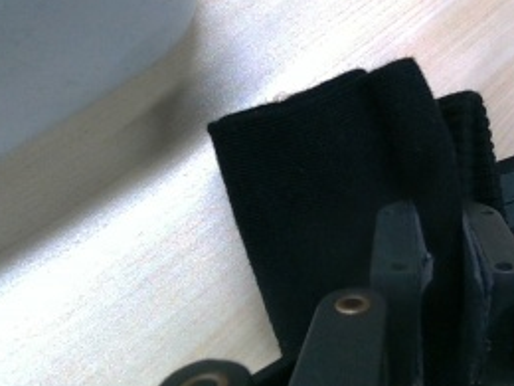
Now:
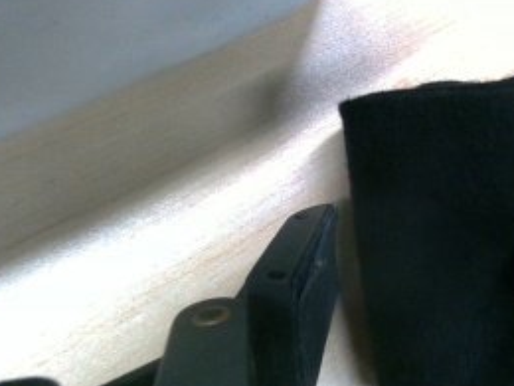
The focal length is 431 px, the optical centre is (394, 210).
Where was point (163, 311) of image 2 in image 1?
[94, 313]
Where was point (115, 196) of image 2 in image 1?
[40, 227]
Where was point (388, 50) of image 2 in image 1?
[264, 69]
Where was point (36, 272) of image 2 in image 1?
out of view
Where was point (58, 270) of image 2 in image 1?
[1, 290]
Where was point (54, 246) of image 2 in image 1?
out of view
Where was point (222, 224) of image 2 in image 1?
[134, 237]
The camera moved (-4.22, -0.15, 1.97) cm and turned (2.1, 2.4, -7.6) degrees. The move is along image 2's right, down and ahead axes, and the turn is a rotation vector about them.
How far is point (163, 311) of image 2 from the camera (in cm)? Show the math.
Same point in image 1: (94, 313)
Lens distortion: small
Corrected for the turn = (94, 313) rotated by (-2.1, -2.4, 7.6) degrees = (51, 290)
Disparity in x = 51 − 163 = -112 px
Pixels from centre = 51 − 394 = -343 px
Depth = (focal length × move right − pixels from centre × move ahead) ÷ disparity = (431 × (-4.22) − (-343) × 1.97) ÷ (-112) = (-1818.82 − (-675.71)) ÷ (-112) = -1143.11 ÷ (-112) = 10.2 cm
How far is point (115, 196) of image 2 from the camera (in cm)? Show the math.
Same point in image 1: (40, 227)
Lens distortion: small
Corrected for the turn = (40, 227) rotated by (-2.1, -2.4, 7.6) degrees = (9, 194)
Disparity in x = 9 − 115 = -106 px
Pixels from centre = 9 − 394 = -385 px
Depth = (focal length × move right − pixels from centre × move ahead) ÷ disparity = (431 × (-4.22) − (-385) × 1.97) ÷ (-106) = (-1818.82 − (-758.45)) ÷ (-106) = -1060.37 ÷ (-106) = 10.0 cm
